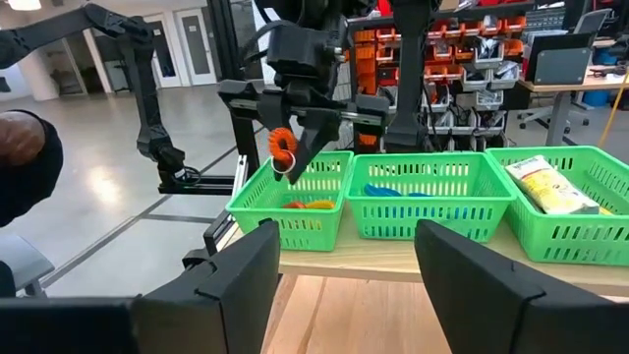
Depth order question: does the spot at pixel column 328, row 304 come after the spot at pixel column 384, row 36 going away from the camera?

nope

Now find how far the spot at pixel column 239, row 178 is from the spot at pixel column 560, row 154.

Around 58.0 centimeters, point to point.

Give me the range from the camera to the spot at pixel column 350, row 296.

Its depth is about 45.9 centimeters.

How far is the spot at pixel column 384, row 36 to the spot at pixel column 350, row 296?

Around 213.3 centimeters.

